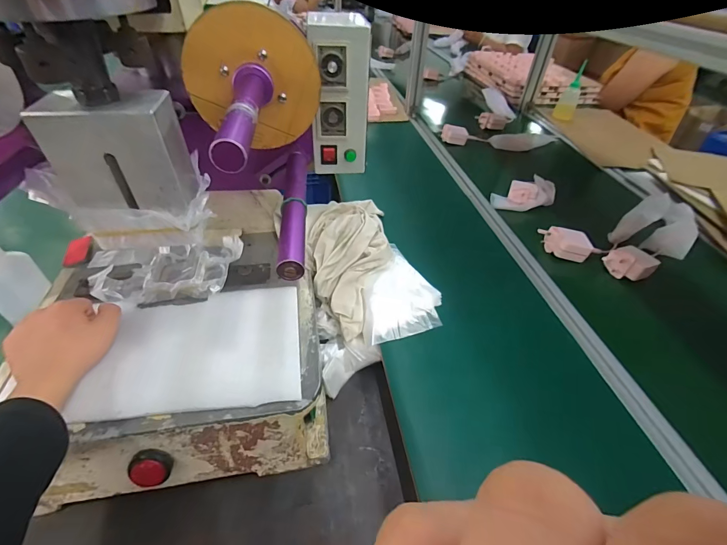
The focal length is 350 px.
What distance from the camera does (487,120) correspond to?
3.780 ft

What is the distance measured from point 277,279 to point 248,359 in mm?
151

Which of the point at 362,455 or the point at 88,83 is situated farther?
the point at 362,455

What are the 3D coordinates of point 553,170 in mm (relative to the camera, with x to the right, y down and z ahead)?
(888, -475, 1631)

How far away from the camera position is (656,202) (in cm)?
81.0

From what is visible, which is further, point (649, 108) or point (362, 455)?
point (649, 108)

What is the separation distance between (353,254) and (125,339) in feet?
1.148

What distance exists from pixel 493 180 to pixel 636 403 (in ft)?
4.332

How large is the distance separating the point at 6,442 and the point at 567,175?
187.9 cm

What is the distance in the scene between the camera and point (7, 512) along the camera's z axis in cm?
29.6

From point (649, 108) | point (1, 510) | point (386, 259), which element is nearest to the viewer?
point (1, 510)

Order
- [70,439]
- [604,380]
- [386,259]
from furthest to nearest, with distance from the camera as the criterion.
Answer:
[386,259]
[604,380]
[70,439]

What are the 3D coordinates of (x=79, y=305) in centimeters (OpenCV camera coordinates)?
(-36.5, 4.2, 44.8)

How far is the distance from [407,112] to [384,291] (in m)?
0.850

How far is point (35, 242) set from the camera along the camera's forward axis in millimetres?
1212

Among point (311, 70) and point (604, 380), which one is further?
point (604, 380)

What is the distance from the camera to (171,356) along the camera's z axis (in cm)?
44.6

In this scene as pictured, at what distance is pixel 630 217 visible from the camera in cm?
75.9

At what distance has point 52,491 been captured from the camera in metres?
0.394

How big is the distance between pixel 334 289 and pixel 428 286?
0.529 feet

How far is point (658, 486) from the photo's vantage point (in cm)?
41.6

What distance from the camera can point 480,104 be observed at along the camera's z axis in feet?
4.755

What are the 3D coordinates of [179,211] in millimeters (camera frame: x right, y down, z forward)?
(-224, -74, 425)
